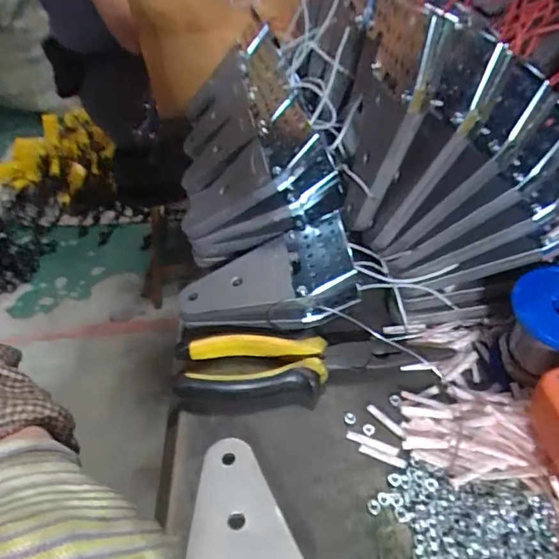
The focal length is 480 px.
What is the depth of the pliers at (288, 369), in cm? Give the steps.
Opposite edges: (174, 376), (438, 376)
Real span across the line of sight ≈ 17.6 cm
Span in pixels = 438 - 174 = 264 px
Distance = focal length · real span / span in pixels = 480 · 17.6 / 264 = 32.0 cm
